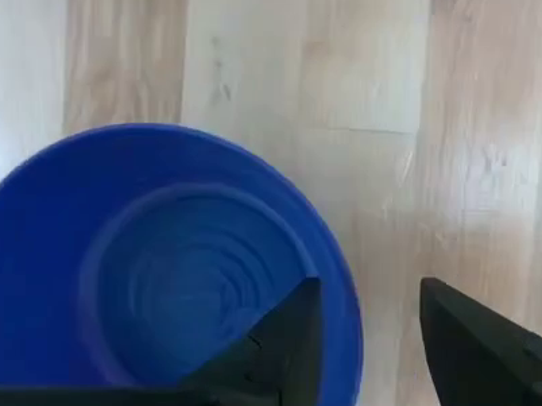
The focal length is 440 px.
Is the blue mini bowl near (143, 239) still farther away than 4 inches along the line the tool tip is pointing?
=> Nope.
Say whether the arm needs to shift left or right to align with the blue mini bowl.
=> The answer is left.
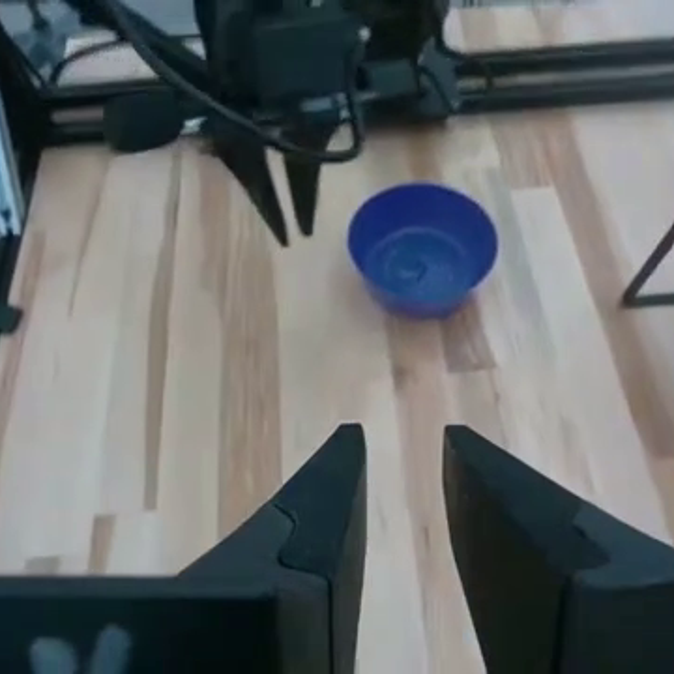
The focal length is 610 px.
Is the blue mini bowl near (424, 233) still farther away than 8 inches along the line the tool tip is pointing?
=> Yep.
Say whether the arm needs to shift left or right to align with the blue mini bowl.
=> The answer is right.
